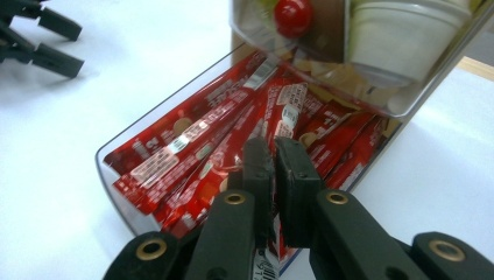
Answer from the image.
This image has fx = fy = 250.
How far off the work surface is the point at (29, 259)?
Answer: ~0 mm
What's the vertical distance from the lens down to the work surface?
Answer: ~187 mm
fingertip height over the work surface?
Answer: ~96 mm
